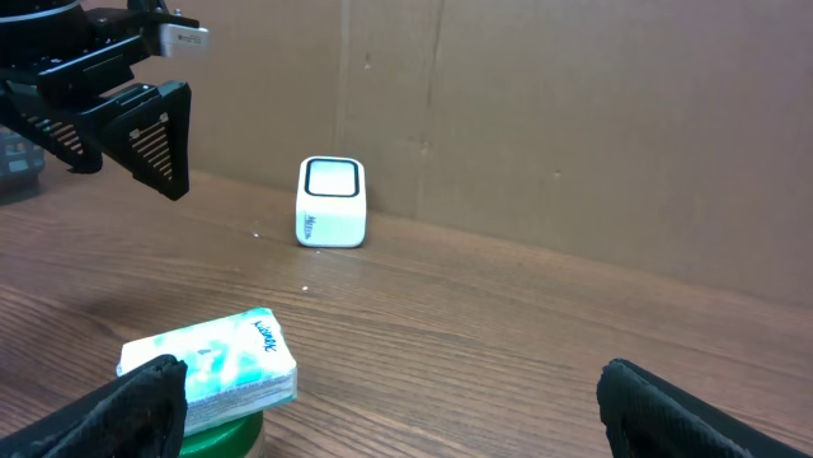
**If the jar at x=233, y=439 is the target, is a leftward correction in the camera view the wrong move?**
no

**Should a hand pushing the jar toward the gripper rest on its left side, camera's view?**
yes

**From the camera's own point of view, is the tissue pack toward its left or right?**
left

